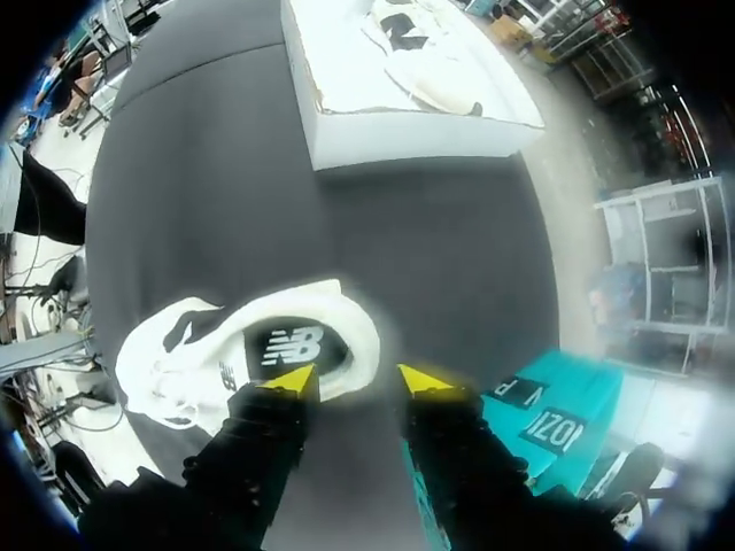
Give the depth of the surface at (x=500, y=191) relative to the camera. Roughly 285 mm
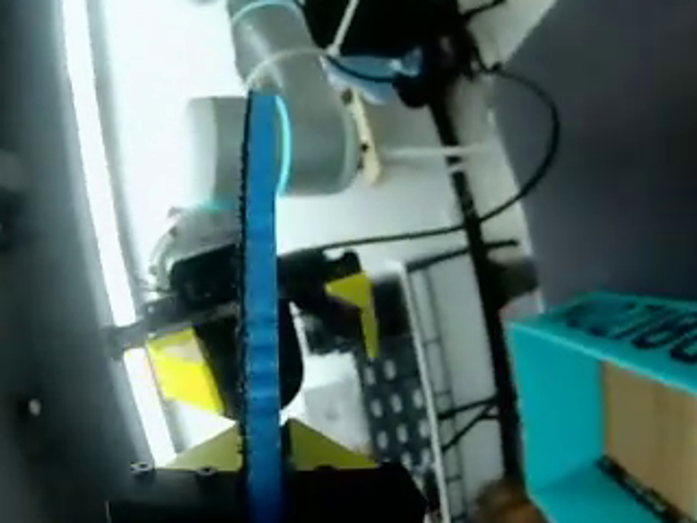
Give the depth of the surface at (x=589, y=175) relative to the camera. Roughly 581 mm
